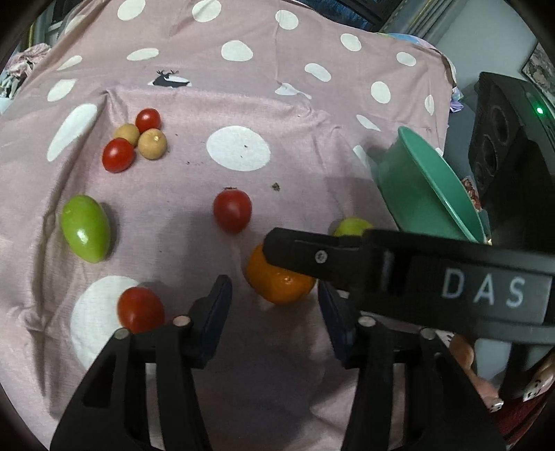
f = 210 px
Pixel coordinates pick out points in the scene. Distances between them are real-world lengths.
A straight line from the point at (327, 210) to the point at (131, 313) would be 18 cm long.
In this image, the depth of the point at (236, 145) is roughly 21 cm.
For the point at (180, 280) versus the point at (368, 64), closer to the camera is the point at (180, 280).
Given the point at (131, 313) and the point at (327, 210), the farther one from the lens is the point at (327, 210).
From where the picture was taken, the point at (229, 273) is about 14 cm away.
Relative to the camera, the point at (436, 163) sits at a depth of 29 cm.
